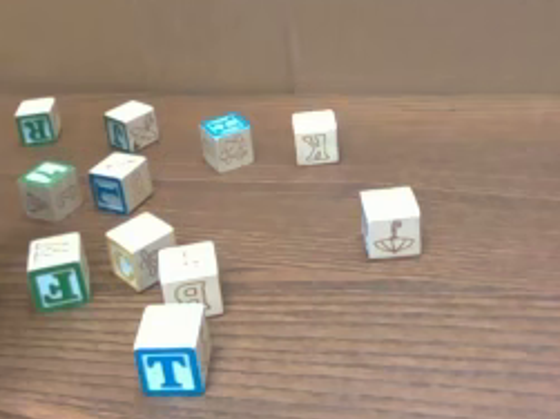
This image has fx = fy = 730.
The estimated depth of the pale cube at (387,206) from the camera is 41.1 centimetres.
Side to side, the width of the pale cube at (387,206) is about 3.2 centimetres.
